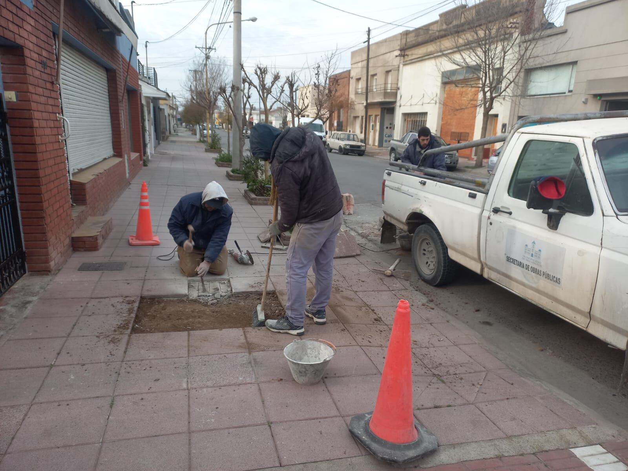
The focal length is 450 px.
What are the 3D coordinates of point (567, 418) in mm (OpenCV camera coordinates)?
(1710, 1231, 3027)

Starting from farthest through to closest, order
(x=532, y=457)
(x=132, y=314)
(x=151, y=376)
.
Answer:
1. (x=132, y=314)
2. (x=151, y=376)
3. (x=532, y=457)

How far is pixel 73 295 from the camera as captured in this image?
4.51m

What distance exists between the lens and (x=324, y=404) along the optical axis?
3039 millimetres

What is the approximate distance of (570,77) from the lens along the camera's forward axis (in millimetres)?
19344

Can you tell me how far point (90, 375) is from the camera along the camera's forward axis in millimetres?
3197

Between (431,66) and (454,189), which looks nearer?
(454,189)

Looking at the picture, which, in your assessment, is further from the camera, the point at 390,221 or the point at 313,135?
the point at 390,221

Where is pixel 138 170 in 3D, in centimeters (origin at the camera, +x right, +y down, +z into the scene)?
(-582, -214, 1491)

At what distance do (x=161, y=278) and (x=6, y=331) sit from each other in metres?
1.69

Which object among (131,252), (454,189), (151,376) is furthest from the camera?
(131,252)

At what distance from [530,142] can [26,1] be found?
5177 mm

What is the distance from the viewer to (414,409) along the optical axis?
3045mm

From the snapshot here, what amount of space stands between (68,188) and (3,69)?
1847mm

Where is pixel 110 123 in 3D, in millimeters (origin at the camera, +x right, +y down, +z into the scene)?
(-4812, -2645, 10602)

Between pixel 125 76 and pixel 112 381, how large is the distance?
10933 mm

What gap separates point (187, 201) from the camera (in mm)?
5023

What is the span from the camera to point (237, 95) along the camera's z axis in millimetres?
13969

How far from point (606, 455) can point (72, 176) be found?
24.4 ft

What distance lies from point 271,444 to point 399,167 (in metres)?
4.98

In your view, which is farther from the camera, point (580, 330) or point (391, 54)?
point (391, 54)

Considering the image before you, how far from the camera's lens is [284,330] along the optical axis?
3988 millimetres

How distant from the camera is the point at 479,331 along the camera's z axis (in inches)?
176
